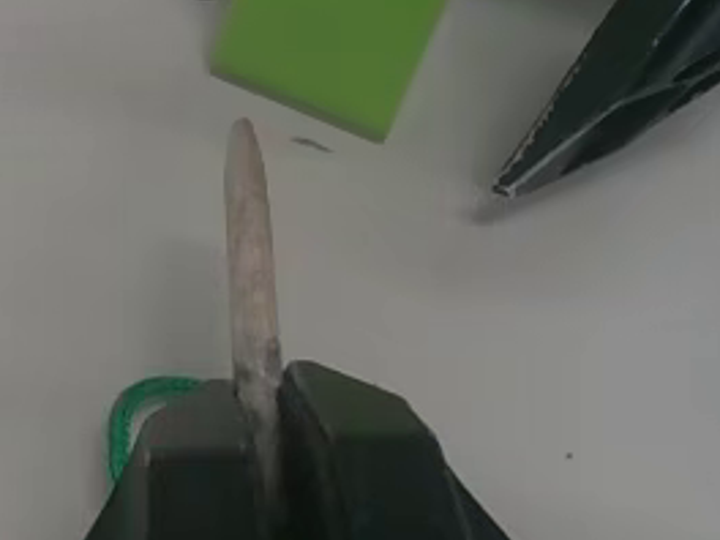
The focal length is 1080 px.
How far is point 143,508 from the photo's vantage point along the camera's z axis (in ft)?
0.23

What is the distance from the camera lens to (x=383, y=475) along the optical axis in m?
0.07

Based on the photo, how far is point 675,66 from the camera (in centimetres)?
14.2

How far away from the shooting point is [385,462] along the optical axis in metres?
0.07

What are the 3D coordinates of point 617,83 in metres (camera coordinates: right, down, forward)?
(0.032, -0.023, 0.143)

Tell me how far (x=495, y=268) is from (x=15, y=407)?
68 millimetres

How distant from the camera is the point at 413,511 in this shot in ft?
0.23

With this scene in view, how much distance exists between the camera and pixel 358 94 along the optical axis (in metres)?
0.16

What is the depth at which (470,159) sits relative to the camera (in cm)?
16.3

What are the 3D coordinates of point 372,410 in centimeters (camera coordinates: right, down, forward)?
(0.1, 1.1, 8.2)

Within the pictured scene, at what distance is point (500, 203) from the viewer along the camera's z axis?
0.522 ft

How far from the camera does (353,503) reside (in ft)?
0.23

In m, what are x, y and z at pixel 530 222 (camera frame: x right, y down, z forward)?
(0.023, -0.007, 0.158)
